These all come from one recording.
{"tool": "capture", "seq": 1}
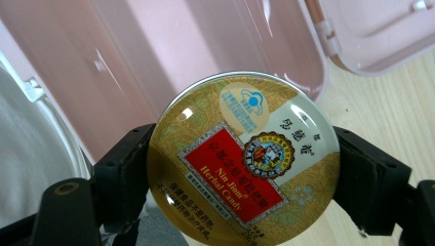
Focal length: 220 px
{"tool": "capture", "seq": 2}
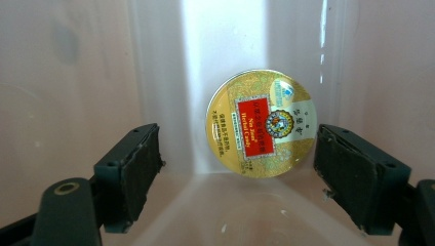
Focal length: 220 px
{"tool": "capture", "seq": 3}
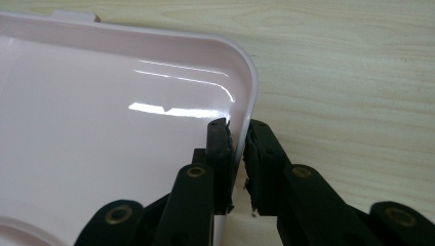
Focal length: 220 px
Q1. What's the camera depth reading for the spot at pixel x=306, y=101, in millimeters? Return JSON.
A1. {"estimate_mm": 185}

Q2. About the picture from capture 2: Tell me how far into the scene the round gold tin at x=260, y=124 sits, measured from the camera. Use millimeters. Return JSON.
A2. {"estimate_mm": 138}

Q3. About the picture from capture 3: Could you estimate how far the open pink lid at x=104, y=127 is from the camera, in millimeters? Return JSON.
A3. {"estimate_mm": 187}

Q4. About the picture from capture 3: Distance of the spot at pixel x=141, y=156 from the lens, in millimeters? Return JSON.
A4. {"estimate_mm": 178}

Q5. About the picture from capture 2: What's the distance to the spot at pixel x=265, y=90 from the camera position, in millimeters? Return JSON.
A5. {"estimate_mm": 134}

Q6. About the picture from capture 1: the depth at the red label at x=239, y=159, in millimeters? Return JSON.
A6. {"estimate_mm": 69}

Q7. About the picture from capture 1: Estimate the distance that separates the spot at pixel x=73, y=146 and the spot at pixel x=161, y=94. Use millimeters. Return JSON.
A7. {"estimate_mm": 158}

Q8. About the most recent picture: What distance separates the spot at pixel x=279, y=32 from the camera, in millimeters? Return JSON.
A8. {"estimate_mm": 195}

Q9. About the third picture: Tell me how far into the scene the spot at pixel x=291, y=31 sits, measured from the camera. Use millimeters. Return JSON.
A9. {"estimate_mm": 192}

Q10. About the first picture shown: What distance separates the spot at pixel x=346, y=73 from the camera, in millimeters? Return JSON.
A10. {"estimate_mm": 252}

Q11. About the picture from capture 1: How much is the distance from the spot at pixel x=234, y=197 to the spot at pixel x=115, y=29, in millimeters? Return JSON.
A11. {"estimate_mm": 240}

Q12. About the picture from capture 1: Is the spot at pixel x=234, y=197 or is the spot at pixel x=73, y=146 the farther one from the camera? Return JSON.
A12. {"estimate": "spot at pixel x=73, y=146"}

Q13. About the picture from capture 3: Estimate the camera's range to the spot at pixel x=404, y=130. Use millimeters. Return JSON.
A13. {"estimate_mm": 166}

